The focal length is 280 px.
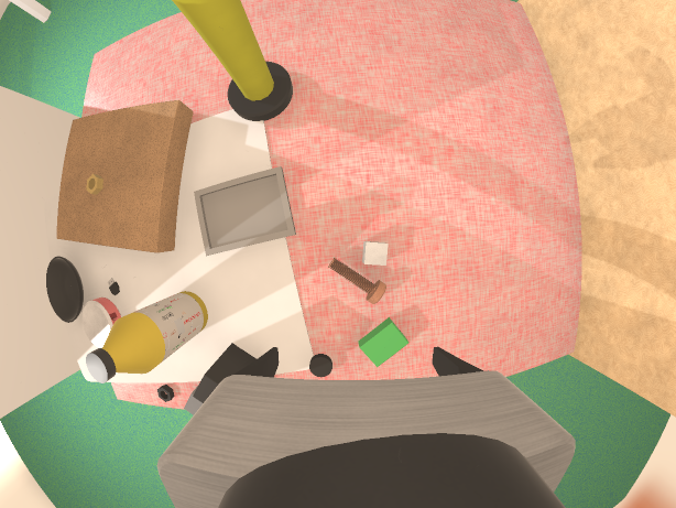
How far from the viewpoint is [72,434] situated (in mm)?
1177

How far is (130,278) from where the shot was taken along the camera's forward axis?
0.36m

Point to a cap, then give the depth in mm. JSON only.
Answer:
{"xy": [320, 365], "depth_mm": 361}

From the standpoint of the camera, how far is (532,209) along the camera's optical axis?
36.3 centimetres

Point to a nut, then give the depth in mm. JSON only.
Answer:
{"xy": [164, 395], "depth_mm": 374}

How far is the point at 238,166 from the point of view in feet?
1.15

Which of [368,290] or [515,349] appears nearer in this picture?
[368,290]

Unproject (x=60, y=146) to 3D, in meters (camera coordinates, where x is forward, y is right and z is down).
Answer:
(0.468, -0.773, -0.303)

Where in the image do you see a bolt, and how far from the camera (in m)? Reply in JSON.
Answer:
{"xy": [369, 288], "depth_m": 0.346}

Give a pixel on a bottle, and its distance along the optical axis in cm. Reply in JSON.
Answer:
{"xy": [148, 336], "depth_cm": 22.7}

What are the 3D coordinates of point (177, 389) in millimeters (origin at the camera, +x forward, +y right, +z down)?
(378, -266, 225)

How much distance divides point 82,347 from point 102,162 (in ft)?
1.19

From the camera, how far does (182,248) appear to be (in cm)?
35.8

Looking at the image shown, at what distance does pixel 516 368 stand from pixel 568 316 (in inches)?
5.43

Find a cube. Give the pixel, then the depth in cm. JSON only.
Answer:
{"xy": [374, 252], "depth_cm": 33.7}

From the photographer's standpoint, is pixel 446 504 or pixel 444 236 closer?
pixel 446 504

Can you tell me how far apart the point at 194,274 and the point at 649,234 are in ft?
2.14

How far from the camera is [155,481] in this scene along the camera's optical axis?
120.1 cm

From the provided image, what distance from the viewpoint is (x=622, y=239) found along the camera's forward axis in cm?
27.2

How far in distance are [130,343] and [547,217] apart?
57.5cm

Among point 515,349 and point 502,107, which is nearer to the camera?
point 502,107

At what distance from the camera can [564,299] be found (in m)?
0.38

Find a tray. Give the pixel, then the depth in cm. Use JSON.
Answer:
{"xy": [244, 212], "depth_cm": 35.2}
